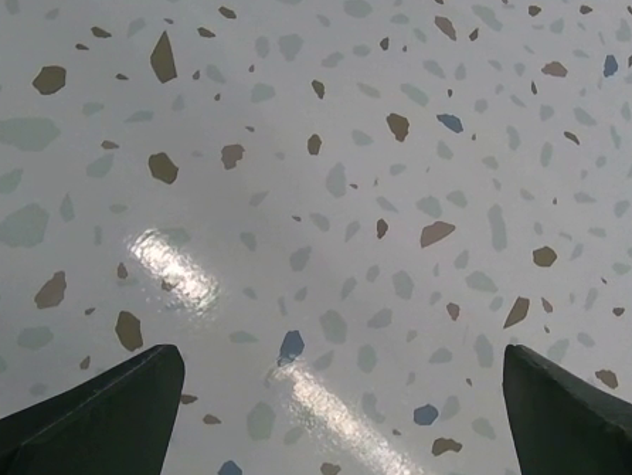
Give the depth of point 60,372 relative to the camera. 28.2 cm from the camera.
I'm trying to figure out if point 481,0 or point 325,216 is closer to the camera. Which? Point 325,216 is closer.
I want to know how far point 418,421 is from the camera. It's roughly 31.1 cm from the lens.
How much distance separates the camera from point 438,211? Approximately 34.9 cm.
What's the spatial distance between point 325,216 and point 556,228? ~16.2 cm
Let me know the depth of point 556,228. Maybe 36.5 cm.
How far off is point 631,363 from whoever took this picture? 35.1 cm from the camera.
